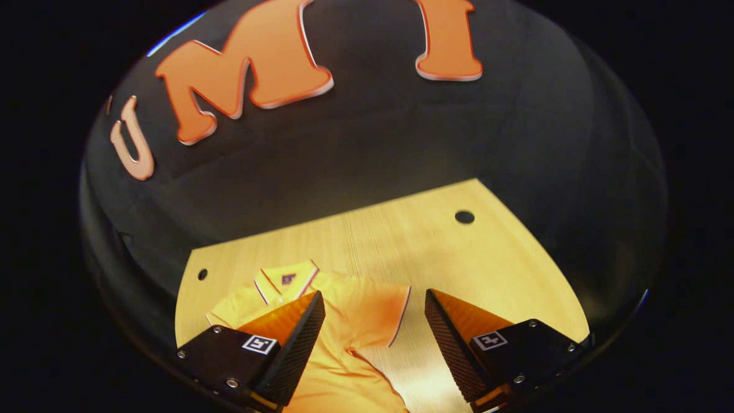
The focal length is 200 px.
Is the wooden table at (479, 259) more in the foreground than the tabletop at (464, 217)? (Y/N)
Y.
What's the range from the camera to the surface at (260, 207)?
508 mm.
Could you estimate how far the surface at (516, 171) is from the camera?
543 mm.
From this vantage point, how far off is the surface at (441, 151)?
460 mm.
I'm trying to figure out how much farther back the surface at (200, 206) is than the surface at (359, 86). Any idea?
148 mm.
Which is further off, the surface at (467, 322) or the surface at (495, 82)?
The surface at (495, 82).
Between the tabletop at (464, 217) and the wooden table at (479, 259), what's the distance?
154 mm.
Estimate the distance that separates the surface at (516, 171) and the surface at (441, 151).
344 mm.
